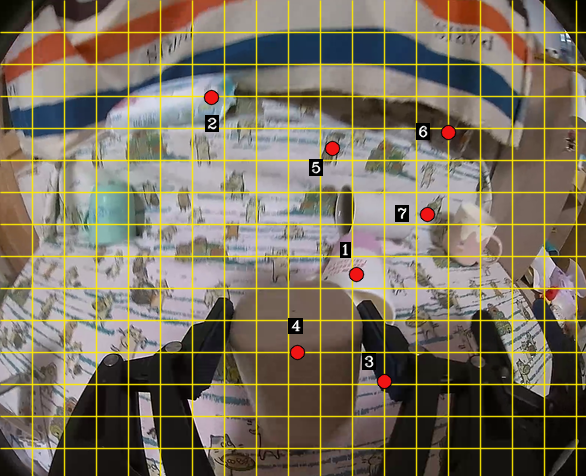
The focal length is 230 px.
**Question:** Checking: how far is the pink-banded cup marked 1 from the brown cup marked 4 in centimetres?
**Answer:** 12.1cm

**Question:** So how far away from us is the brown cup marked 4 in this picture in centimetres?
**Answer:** 8.4cm

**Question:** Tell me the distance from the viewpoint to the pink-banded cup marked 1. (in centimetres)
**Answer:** 19.2cm

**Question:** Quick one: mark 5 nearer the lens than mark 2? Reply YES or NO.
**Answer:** NO

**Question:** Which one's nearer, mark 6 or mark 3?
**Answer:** mark 3

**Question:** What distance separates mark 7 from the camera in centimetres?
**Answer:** 42.5cm

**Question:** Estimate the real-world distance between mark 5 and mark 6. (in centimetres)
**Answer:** 24.4cm

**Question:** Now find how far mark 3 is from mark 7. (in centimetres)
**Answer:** 44.6cm

